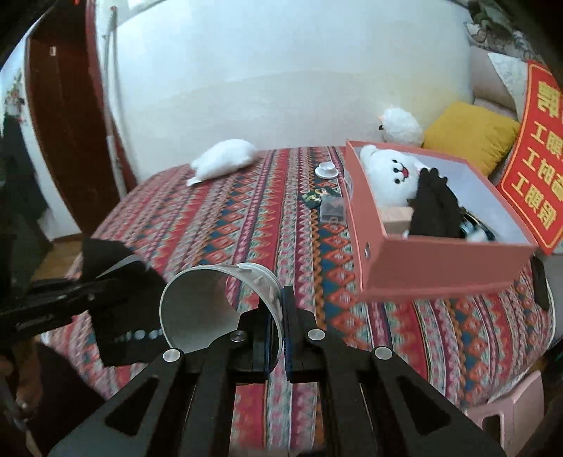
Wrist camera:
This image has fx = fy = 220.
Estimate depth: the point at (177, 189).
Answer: 633mm
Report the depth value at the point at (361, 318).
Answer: 268mm
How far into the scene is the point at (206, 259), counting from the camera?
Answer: 384mm
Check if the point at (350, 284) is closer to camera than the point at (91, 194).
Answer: yes
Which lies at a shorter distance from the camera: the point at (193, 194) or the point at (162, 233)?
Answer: the point at (162, 233)
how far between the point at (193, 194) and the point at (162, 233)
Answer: 167mm
